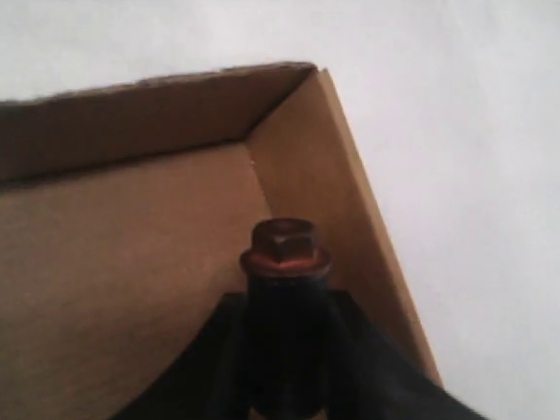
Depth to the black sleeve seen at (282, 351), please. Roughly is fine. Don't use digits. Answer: One hundred one millimetres.
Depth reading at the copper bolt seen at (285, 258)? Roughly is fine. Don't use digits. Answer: Ninety-eight millimetres.
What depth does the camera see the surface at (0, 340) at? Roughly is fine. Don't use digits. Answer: One hundred thirty-eight millimetres.
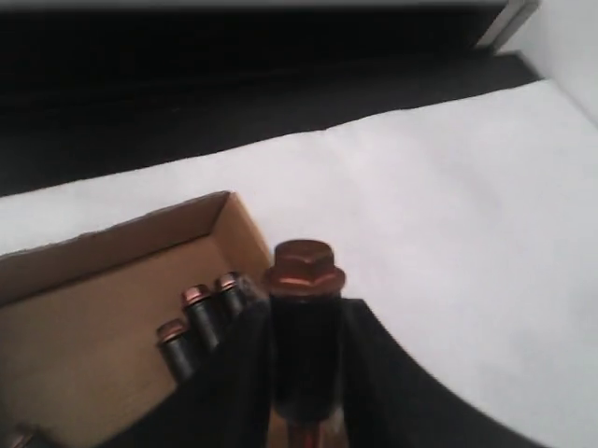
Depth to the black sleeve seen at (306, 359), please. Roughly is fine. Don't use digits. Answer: One hundred two millimetres.
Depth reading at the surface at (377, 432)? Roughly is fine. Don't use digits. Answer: Seventy-one millimetres.
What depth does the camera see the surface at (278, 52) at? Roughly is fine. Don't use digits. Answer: Three hundred twenty-four millimetres.
